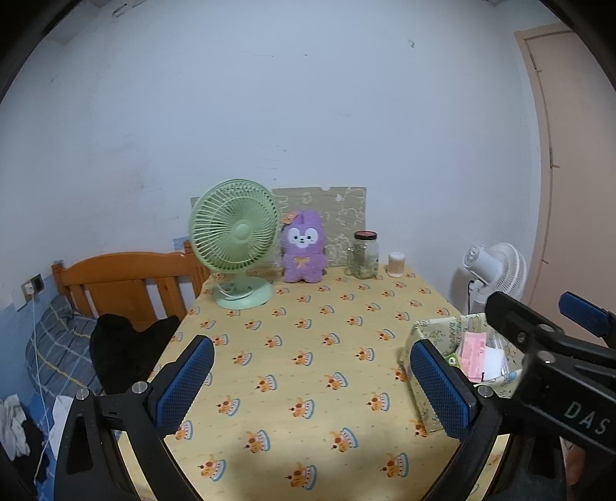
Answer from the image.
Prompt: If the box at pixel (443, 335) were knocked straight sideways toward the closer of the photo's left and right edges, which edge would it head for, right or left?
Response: Right

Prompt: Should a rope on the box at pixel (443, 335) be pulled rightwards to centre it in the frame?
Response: No

